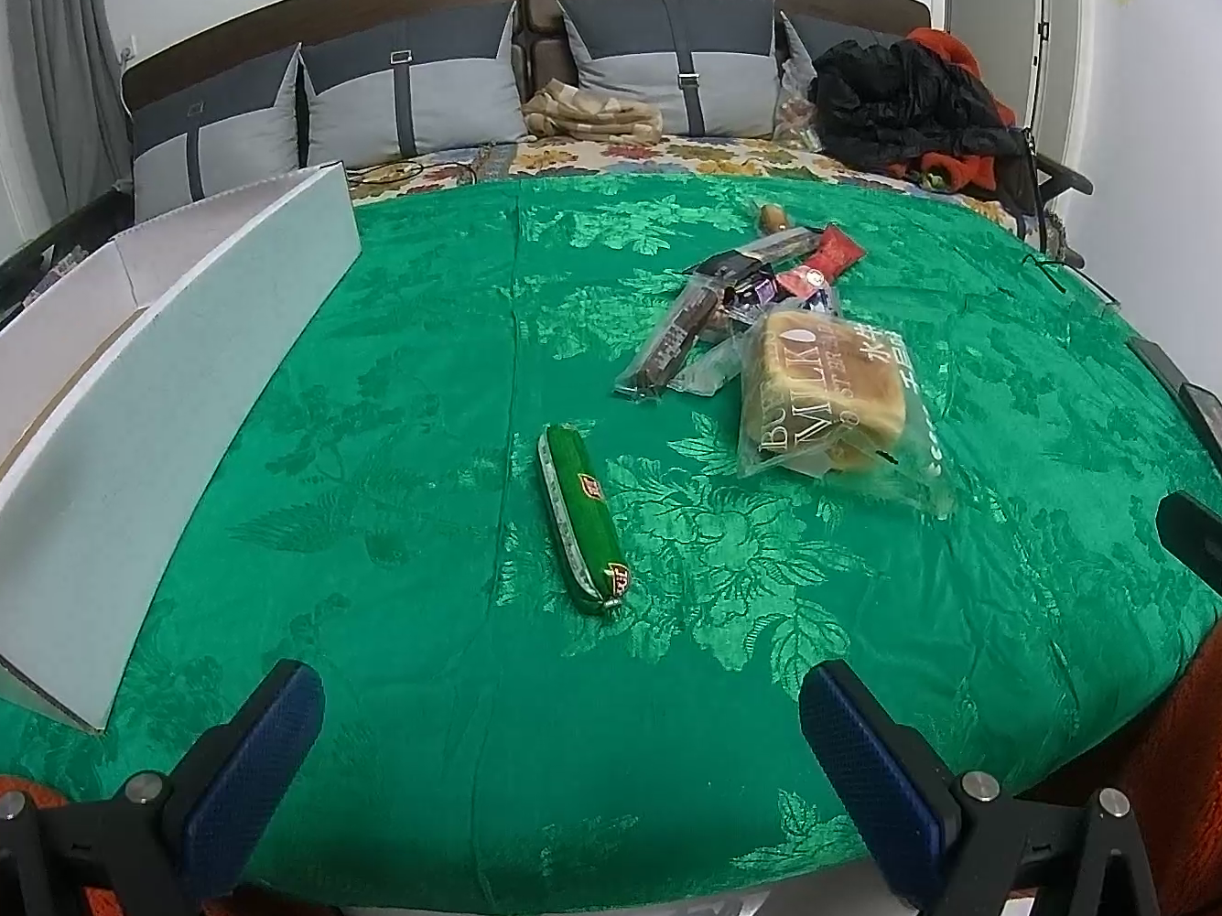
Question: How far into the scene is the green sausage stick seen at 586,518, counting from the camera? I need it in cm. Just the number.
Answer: 22.6

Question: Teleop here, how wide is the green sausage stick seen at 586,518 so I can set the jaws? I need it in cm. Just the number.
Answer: 2.4

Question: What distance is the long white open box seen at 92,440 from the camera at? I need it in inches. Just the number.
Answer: 7.5

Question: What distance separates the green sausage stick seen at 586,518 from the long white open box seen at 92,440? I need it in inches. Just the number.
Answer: 8.9

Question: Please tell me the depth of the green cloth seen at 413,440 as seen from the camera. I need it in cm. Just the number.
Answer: 29.9

